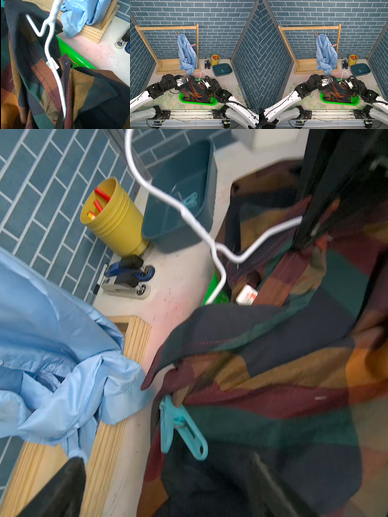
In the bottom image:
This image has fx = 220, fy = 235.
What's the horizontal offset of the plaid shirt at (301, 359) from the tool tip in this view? About 11.1 cm right.
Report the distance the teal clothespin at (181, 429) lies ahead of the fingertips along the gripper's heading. Close to 4.7 cm.
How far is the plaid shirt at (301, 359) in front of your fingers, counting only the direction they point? Close to 8.9 cm.
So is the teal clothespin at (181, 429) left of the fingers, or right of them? Right, no doubt.
